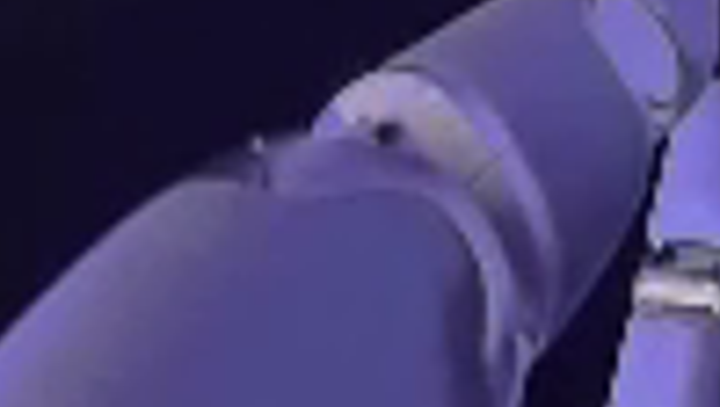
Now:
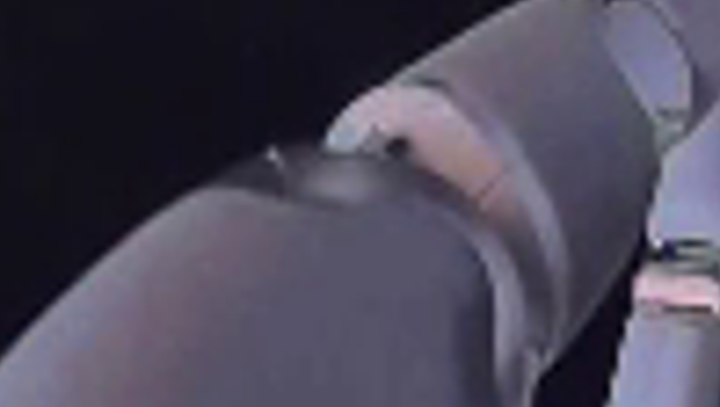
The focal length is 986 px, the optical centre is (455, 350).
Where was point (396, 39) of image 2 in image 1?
[379, 39]
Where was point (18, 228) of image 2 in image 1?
[16, 281]
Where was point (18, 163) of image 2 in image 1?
[9, 217]
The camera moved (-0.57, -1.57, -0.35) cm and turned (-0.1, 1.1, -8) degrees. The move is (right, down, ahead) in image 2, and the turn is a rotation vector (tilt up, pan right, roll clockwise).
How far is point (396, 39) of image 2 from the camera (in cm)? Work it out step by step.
In image 1: (379, 39)
Lens distortion: too large to triangulate
Depth ≈ 61.6 cm
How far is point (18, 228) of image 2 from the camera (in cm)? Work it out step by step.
In image 1: (16, 281)
Lens distortion: too large to triangulate
Depth ≈ 67.7 cm
